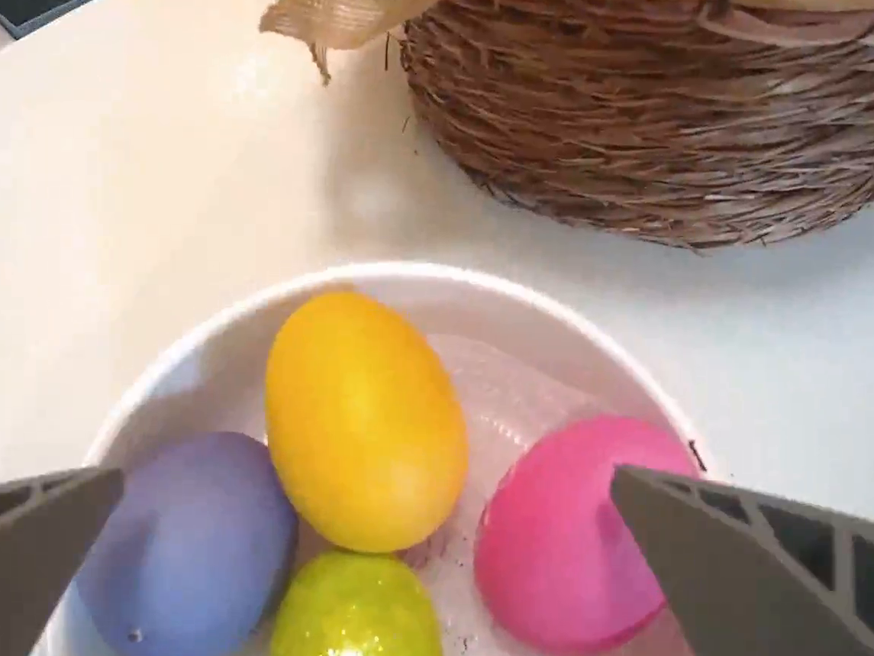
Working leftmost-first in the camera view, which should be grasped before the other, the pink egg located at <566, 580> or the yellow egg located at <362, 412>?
the yellow egg

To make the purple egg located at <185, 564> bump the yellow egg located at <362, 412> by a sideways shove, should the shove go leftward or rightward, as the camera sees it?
rightward

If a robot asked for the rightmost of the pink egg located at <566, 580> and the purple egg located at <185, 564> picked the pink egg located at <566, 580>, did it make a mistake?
no

